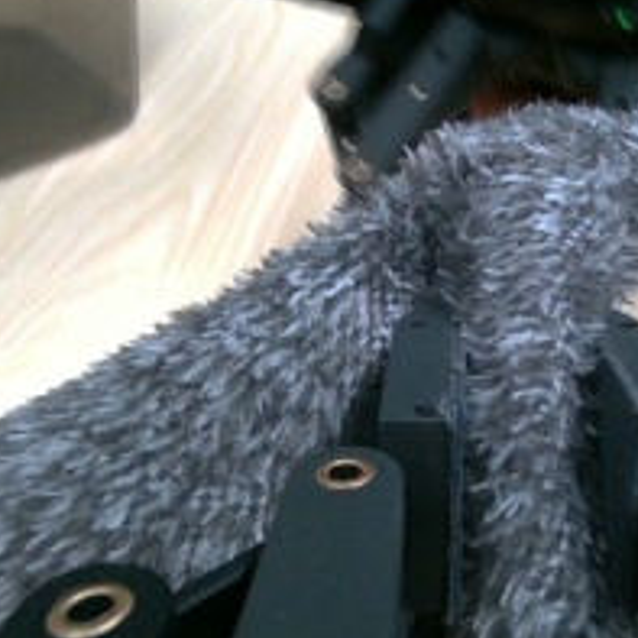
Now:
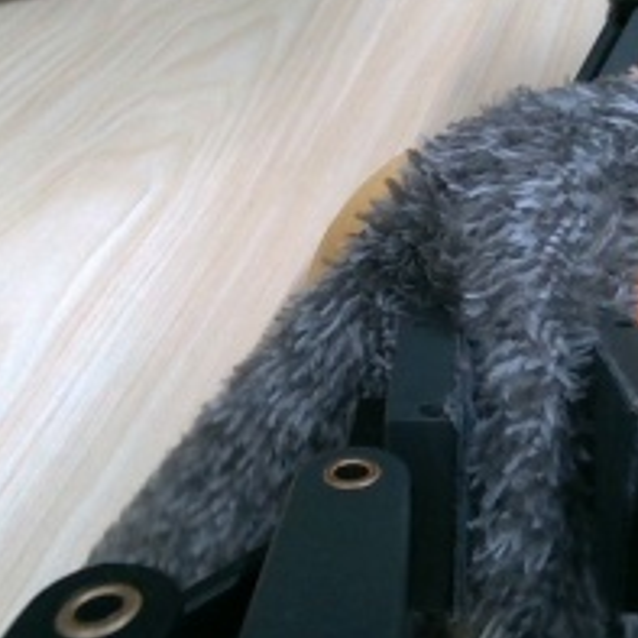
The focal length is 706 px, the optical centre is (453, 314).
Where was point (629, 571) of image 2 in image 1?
on the gripper
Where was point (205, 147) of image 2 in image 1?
[118, 344]
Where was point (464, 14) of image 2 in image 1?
hidden
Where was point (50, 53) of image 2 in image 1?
out of view
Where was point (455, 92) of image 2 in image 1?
hidden
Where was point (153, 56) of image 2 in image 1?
[64, 250]
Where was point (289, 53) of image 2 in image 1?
[204, 225]
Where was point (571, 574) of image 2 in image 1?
moved
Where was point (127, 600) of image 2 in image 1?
on the gripper
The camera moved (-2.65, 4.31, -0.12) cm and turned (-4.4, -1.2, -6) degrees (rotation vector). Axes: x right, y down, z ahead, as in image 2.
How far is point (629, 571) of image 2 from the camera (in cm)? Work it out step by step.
Same point in image 1: it moves with the camera, so can't triangulate
Depth ≈ 7.9 cm
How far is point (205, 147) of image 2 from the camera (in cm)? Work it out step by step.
Same point in image 1: (118, 344)
Lens distortion: small
With the camera's turn undone = (118, 344) rotated by (4.4, 1.2, 6) degrees = (137, 256)
Shift in y = 256 - 147 = 109 px
Pixels from centre = 256 - 314 = -58 px
Depth = (focal length · move down - pixels from centre · move ahead) / shift = (706 · 4.31 - (-58) · (-0.12)) / 109 = (3042.86 - 6.96) / 109 = 3035.9 / 109 = 27.9 cm
